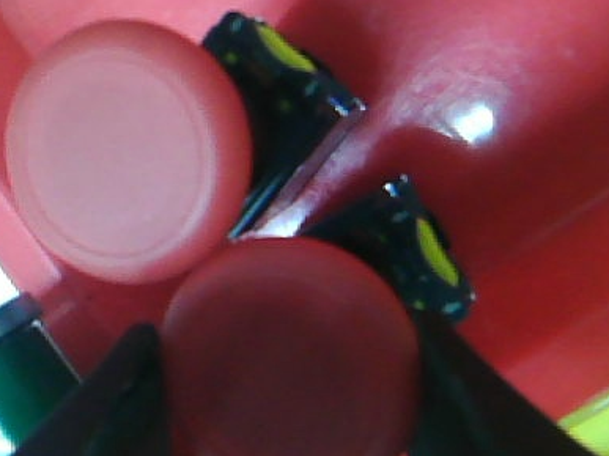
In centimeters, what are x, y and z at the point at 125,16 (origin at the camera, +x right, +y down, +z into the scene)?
(-4.4, -5.2, 18.7)

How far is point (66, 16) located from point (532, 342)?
133mm

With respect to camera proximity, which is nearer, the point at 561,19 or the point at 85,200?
the point at 85,200

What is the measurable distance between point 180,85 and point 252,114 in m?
0.035

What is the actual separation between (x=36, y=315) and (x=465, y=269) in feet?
0.303

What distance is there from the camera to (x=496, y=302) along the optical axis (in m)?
0.166

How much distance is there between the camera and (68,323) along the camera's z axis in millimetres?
168

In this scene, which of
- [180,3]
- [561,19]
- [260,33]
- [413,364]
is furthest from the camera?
[180,3]

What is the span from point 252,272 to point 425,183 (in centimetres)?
7.8

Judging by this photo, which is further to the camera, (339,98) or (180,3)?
(180,3)

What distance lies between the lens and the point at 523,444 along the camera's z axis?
0.081m

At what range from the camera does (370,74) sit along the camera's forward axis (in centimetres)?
17.4

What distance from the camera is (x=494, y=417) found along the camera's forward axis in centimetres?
8.6

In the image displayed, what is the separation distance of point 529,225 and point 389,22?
5.4 centimetres

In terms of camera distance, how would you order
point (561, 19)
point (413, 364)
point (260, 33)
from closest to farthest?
point (413, 364) → point (260, 33) → point (561, 19)

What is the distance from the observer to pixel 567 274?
0.513ft

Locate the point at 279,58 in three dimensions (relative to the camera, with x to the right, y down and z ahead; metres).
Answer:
(-0.005, -0.031, 0.138)

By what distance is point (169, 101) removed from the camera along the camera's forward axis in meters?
0.105

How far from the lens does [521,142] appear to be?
16.8cm

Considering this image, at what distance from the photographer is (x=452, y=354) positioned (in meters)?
0.100

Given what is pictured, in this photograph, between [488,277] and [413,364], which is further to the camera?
[488,277]

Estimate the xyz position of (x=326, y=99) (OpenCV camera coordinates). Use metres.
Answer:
(0.004, -0.024, 0.142)
